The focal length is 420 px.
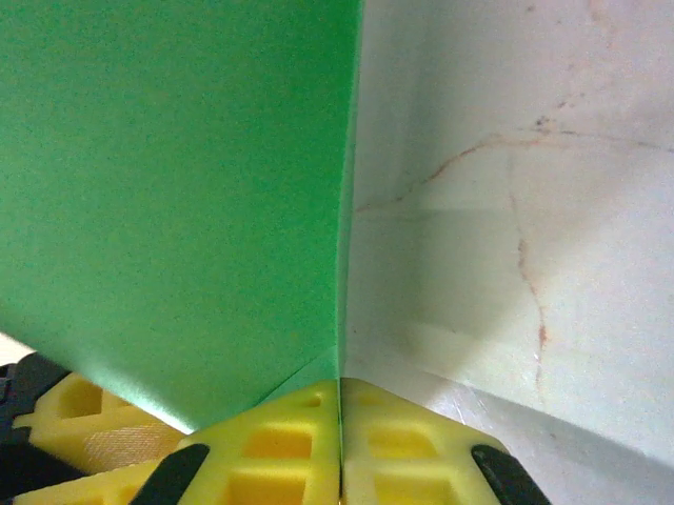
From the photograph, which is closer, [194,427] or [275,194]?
[275,194]

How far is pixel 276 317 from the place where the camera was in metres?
0.10

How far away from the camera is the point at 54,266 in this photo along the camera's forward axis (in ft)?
0.29

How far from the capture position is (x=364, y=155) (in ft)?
0.28

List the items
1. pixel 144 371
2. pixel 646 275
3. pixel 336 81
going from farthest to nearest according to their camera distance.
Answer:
pixel 144 371 → pixel 336 81 → pixel 646 275

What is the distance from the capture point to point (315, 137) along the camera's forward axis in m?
0.08

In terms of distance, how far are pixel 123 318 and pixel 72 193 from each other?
31 millimetres

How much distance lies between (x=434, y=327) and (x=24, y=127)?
0.302 ft

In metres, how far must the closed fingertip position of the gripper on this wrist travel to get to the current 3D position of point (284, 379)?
0.02

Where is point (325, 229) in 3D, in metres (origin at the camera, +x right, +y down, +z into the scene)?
(-0.002, -0.005, 0.094)

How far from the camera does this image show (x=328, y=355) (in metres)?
0.11

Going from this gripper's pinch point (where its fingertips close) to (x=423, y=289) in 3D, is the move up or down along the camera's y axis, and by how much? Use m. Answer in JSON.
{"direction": "up", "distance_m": 0.026}

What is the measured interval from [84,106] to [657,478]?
122mm

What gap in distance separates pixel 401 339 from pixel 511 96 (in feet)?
0.20

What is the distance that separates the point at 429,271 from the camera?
3.36 inches

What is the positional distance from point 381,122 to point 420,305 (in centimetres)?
4.0

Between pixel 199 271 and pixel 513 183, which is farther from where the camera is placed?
pixel 199 271

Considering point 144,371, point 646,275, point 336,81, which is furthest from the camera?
point 144,371

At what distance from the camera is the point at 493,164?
6.6cm

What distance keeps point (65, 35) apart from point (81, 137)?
18 millimetres

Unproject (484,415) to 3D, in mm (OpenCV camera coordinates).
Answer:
(33, 36, 91)

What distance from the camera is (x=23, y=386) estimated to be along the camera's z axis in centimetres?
10.4

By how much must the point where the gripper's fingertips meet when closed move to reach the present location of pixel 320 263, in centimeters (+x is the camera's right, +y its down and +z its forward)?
(-0.5, -3.1, 0.3)

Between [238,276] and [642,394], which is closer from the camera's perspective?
[642,394]

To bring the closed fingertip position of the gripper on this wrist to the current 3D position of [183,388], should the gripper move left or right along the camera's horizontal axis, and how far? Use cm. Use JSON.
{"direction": "left", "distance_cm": 4.0}

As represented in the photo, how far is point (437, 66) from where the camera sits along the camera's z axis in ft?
0.22

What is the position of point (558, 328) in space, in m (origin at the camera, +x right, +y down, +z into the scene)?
(0.038, 0.013, 0.070)
